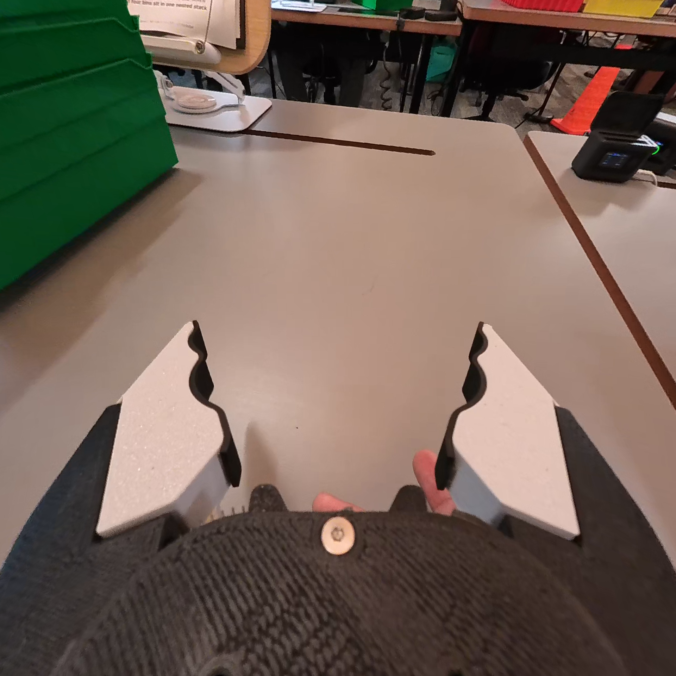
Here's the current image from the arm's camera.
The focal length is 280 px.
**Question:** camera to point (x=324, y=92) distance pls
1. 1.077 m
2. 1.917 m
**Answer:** 2

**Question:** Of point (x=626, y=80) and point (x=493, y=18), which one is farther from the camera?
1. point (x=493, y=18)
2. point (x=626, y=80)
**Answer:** 2

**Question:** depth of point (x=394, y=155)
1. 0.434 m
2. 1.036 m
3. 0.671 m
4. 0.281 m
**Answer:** 1

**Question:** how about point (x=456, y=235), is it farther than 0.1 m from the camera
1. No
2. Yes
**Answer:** 2

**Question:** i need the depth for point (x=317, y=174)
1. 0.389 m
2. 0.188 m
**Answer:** 1

